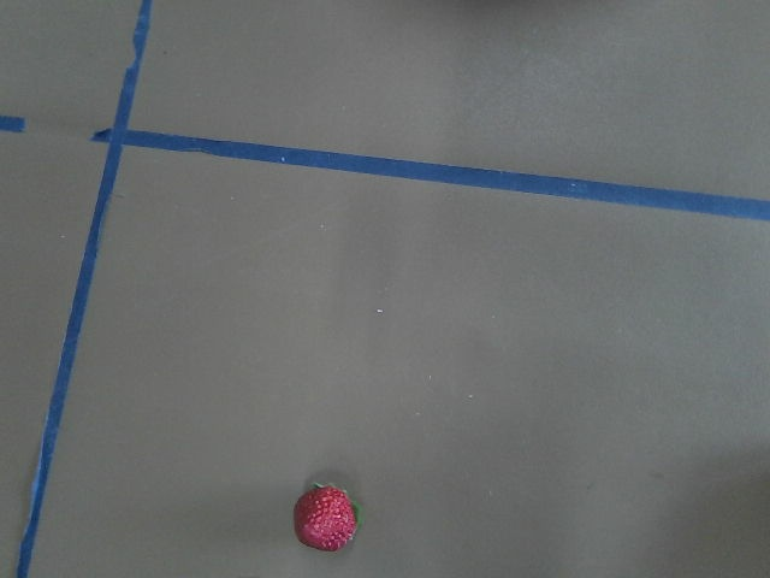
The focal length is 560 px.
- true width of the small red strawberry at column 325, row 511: 33 mm
